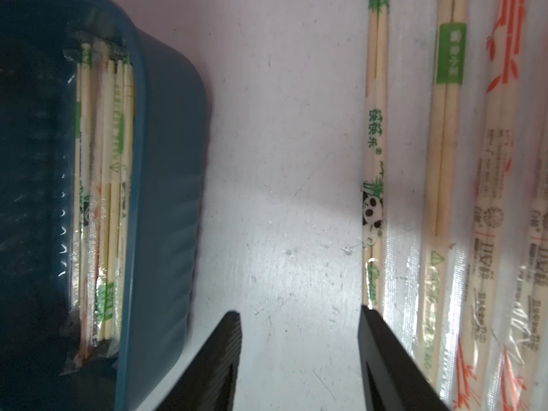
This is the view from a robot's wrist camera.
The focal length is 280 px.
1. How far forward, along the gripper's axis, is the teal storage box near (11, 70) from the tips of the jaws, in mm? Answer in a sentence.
Ignoring sideways offset, the teal storage box is ahead of the fingertips along the tool axis by 142 mm.
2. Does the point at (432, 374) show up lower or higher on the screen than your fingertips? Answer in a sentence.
In the picture, the point at (432, 374) appears lower than the fingertips.
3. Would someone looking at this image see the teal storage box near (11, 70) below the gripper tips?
No.
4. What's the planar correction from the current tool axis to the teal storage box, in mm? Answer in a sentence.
Relative to where the gripper currently aims, the teal storage box lies 213 mm to the left and 56 mm up.
